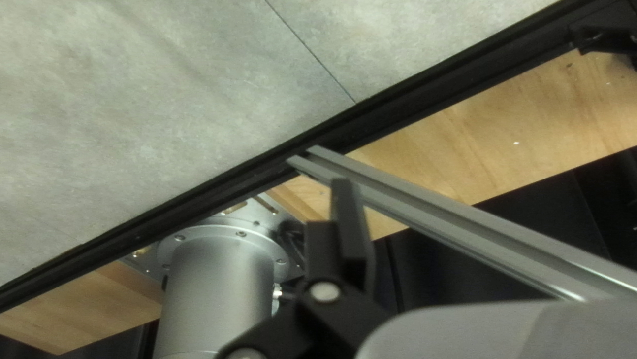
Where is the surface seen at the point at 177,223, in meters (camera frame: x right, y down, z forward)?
(-0.115, 0.035, 0.423)

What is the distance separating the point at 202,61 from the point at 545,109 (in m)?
0.220

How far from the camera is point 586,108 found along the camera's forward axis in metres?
0.353

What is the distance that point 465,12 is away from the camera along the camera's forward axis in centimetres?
29.6

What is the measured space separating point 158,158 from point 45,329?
36.6 cm

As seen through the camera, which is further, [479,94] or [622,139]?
[622,139]

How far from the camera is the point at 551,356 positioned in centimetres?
7.6

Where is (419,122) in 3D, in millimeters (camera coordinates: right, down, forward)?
(67, -38, 362)

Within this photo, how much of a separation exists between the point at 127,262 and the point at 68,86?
0.196 m

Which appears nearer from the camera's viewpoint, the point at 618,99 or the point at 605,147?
the point at 618,99

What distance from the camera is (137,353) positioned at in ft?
3.018

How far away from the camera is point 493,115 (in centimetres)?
35.8

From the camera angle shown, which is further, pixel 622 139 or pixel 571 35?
pixel 622 139

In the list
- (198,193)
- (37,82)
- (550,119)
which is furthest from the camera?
(198,193)

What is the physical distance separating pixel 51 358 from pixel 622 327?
0.869m

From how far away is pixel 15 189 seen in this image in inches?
16.15

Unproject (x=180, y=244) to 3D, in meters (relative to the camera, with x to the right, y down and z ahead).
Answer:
(-0.125, 0.059, 0.470)

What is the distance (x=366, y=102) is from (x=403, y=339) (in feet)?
0.902

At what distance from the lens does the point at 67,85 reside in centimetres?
33.2

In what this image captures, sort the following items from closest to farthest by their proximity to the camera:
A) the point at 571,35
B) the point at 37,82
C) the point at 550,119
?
1. the point at 571,35
2. the point at 37,82
3. the point at 550,119

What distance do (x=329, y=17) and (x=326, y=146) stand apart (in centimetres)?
8.6

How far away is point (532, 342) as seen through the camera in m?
0.078

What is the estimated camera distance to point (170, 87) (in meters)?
0.333
